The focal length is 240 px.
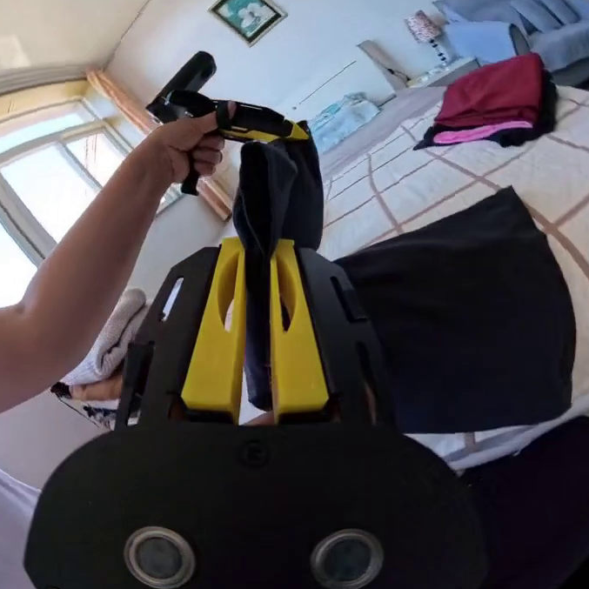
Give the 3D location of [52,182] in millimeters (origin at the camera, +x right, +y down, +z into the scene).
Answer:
(-1943, -880, 1190)

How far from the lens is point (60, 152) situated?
127.0 cm

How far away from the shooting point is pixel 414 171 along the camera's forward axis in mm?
573

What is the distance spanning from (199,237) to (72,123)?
2017mm

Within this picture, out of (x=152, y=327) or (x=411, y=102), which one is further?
(x=411, y=102)

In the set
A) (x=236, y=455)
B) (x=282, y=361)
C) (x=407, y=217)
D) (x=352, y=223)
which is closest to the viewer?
(x=236, y=455)

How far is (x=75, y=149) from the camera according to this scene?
1.427 metres

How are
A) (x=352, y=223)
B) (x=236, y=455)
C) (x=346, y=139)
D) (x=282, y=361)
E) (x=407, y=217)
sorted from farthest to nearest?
(x=346, y=139) → (x=352, y=223) → (x=407, y=217) → (x=282, y=361) → (x=236, y=455)

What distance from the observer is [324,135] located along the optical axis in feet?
5.573

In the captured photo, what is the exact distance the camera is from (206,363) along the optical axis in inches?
2.64

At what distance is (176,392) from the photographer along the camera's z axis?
0.060 m

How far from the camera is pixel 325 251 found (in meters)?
0.602

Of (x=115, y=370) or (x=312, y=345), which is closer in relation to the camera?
(x=312, y=345)

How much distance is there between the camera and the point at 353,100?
1.654 m

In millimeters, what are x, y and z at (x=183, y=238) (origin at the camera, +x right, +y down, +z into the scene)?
(-979, -485, 1962)

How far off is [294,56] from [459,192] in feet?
7.669

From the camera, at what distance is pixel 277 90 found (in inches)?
71.99

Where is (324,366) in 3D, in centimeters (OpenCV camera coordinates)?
(0.9, 2.1, 7.2)

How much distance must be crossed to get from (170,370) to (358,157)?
1.194 m

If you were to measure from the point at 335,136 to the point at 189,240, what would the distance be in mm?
1533

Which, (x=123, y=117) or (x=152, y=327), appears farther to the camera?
(x=123, y=117)

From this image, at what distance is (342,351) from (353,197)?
0.746m

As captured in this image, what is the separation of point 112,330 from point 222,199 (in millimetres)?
2079
